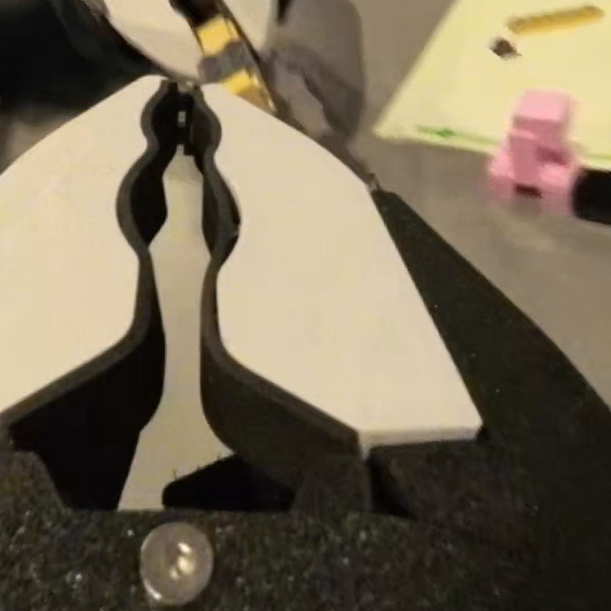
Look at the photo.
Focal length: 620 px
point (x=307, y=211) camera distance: 9.2 centimetres.
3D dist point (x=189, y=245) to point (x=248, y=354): 18.9 centimetres.
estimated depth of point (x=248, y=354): 7.5 centimetres.
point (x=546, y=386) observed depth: 7.9 centimetres.
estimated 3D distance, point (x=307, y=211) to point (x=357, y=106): 19.8 centimetres.
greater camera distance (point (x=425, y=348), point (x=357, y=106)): Point (x=357, y=106).
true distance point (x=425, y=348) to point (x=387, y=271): 1.2 centimetres.
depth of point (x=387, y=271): 8.7 centimetres.
